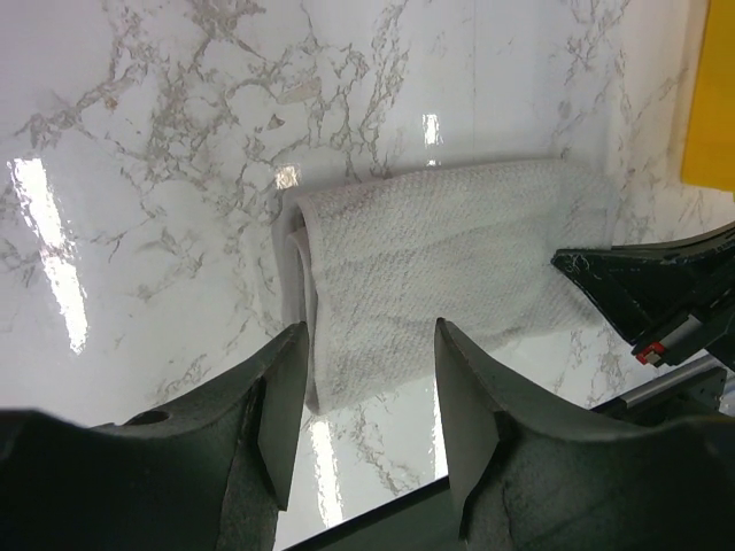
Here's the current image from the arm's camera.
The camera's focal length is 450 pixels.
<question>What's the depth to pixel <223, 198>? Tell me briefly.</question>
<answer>The distance between the lens and pixel <223, 198> is 9.1 inches.</answer>
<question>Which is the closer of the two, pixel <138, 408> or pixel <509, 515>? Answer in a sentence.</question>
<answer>Of pixel <138, 408> and pixel <509, 515>, the camera is closer to pixel <509, 515>.</answer>
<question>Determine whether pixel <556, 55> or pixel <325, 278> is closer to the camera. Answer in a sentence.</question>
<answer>Of the two, pixel <556, 55> and pixel <325, 278>, the one nearest the camera is pixel <325, 278>.</answer>
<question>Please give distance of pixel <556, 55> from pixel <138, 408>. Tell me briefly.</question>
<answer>The 3D distance between pixel <556, 55> and pixel <138, 408> comes to 13.4 inches.</answer>
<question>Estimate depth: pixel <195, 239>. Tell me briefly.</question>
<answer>The photo places pixel <195, 239> at a depth of 9.1 inches.</answer>
